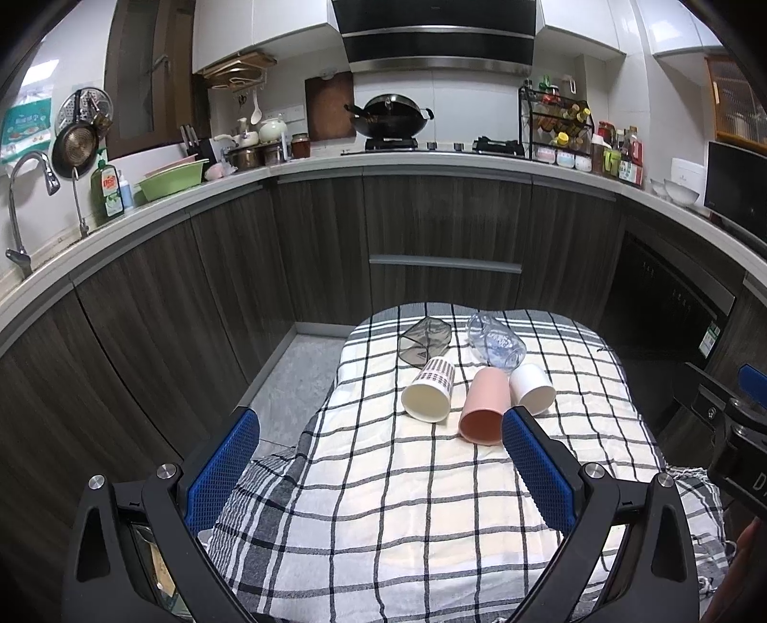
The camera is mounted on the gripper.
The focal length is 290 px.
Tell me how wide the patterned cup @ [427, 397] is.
Around 6.3 cm.
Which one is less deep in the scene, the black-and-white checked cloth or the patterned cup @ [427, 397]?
The black-and-white checked cloth.
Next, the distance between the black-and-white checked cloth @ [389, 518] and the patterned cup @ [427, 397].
Around 18.0 cm.
